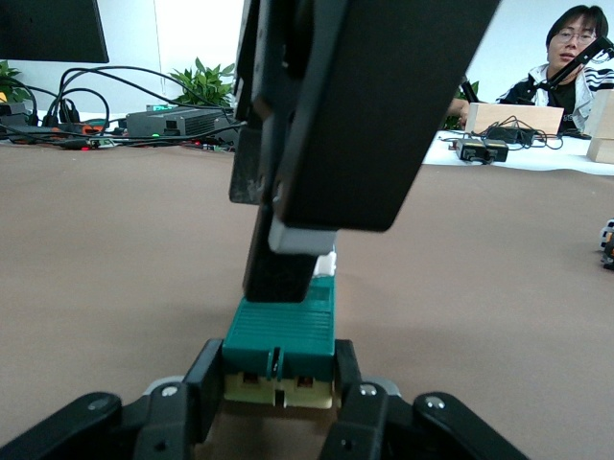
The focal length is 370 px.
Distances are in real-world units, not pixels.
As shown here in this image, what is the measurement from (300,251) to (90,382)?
0.117m

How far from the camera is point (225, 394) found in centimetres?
14.9

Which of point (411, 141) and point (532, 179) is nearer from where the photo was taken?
point (411, 141)

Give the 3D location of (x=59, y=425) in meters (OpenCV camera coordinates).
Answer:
(-0.067, 0.051, 0.098)

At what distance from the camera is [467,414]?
10.3cm

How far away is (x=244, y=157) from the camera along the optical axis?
19.0 cm

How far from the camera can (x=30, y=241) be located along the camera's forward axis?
0.291 m

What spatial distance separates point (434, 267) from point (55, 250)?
0.285m

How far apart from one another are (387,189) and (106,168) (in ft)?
1.717

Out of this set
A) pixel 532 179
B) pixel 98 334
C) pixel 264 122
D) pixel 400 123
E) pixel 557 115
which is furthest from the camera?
pixel 557 115

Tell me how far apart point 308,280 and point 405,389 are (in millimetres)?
67

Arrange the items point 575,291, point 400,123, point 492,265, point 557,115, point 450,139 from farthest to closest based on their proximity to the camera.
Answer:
point 557,115 > point 450,139 > point 492,265 > point 575,291 > point 400,123

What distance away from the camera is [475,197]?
45.8 cm

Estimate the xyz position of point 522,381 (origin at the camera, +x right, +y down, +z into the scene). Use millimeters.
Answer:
(99, 69, 172)

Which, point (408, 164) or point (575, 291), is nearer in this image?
point (408, 164)

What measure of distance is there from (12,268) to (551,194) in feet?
1.907

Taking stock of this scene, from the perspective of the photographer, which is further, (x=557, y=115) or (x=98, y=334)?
(x=557, y=115)

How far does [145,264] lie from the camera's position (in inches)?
10.42

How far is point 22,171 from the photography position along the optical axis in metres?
0.491

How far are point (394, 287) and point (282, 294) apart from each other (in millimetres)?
117

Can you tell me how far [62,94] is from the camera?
732mm

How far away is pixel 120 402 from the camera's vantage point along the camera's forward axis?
0.361 feet

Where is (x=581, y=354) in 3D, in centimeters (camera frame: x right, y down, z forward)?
(14.1, 6.2, 19.1)
